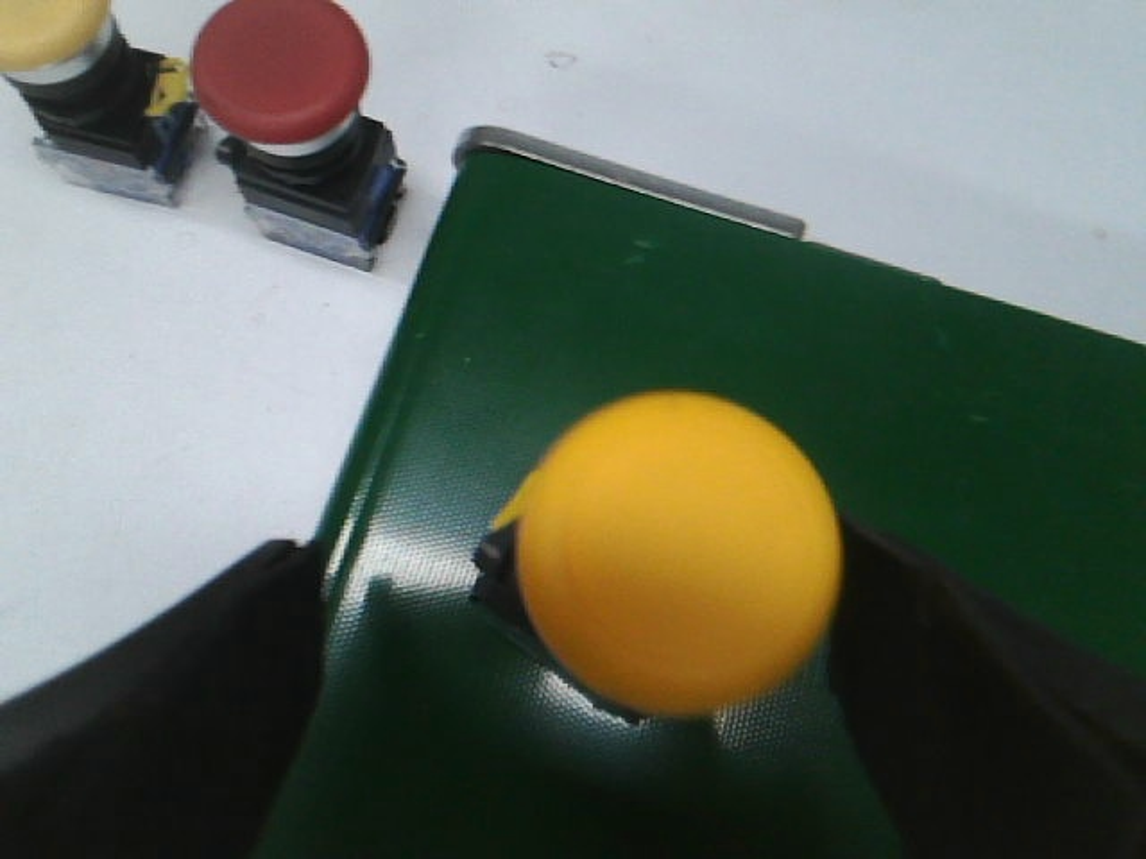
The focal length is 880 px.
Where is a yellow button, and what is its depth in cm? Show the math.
Pixel: (681, 553)
Opposite edges: (545, 458), (808, 656)
Size in pixels = sqrt((808 - 545)**2 + (656 - 458)**2) = 329 px
Actual size ~ 4.0 cm
Distance = focal length * actual size / size in pixels = 880 * 4.0 / 329 = 10.7 cm
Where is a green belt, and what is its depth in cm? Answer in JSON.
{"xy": [752, 358], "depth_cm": 19.0}
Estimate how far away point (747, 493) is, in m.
0.109
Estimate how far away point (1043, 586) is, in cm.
18.2
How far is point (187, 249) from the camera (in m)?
0.258
